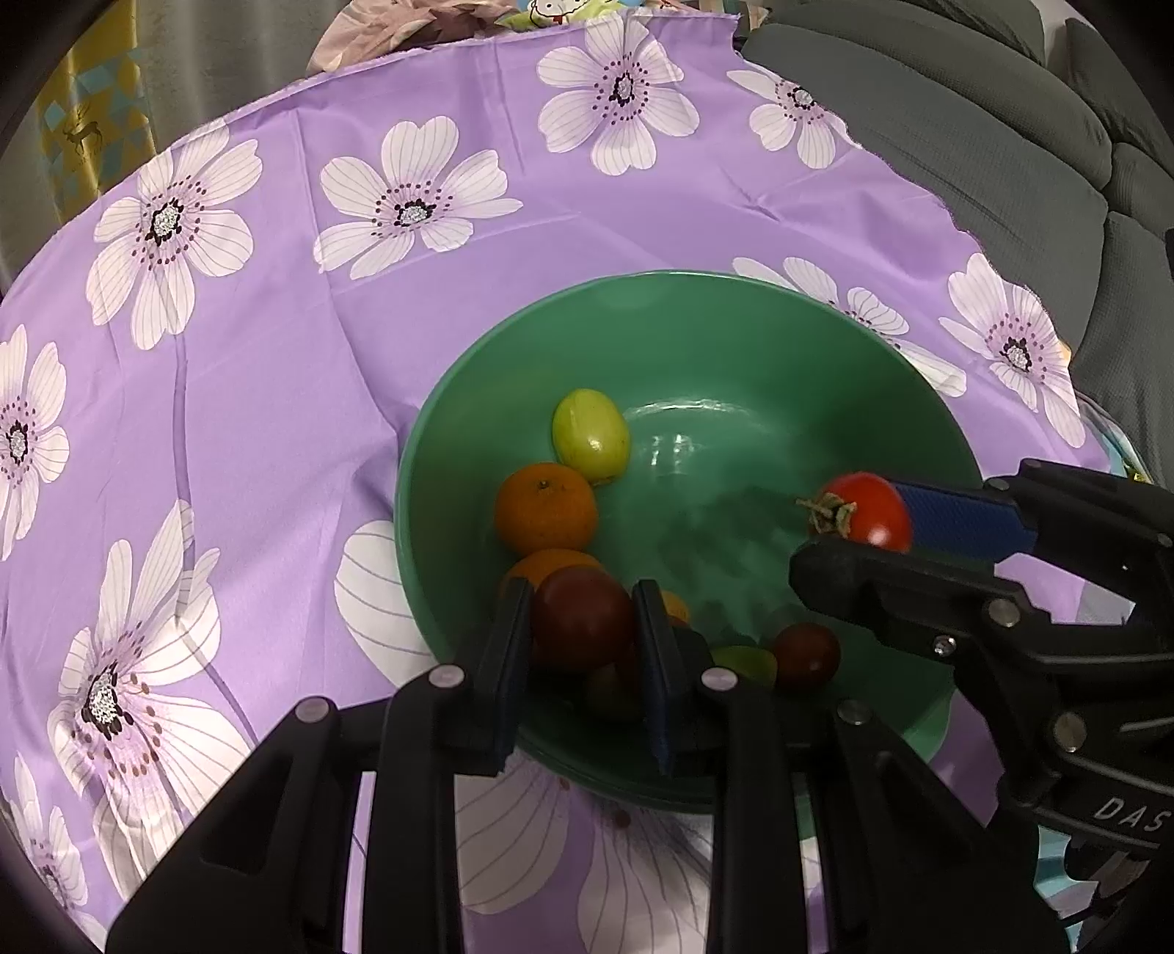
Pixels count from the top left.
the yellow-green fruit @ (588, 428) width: 3.4 centimeters
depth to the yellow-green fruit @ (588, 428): 20.0 centimeters
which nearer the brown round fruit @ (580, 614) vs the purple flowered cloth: the brown round fruit
